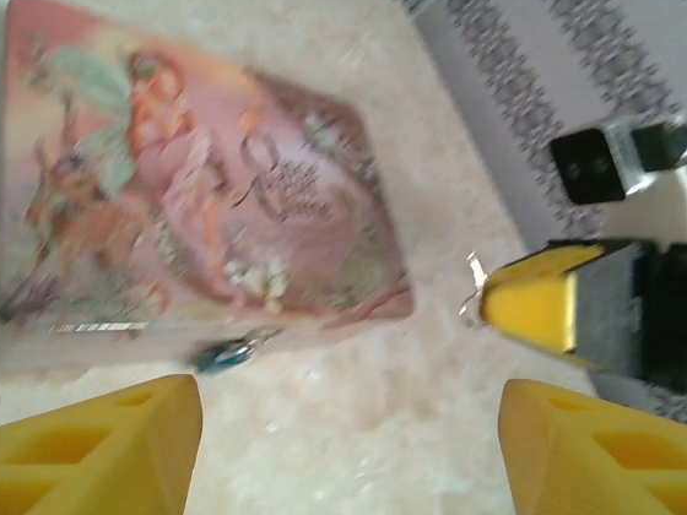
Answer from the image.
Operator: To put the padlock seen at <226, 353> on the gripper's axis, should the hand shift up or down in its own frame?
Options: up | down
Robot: down
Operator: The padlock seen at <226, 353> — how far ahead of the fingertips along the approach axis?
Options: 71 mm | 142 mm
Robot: 142 mm
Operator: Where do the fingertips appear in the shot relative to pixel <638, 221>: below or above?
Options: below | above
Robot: below
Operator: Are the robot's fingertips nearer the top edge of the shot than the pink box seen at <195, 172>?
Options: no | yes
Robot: no
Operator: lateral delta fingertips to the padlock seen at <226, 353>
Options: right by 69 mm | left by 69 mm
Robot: left by 69 mm
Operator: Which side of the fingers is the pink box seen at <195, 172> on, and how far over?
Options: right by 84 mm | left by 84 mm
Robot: left by 84 mm
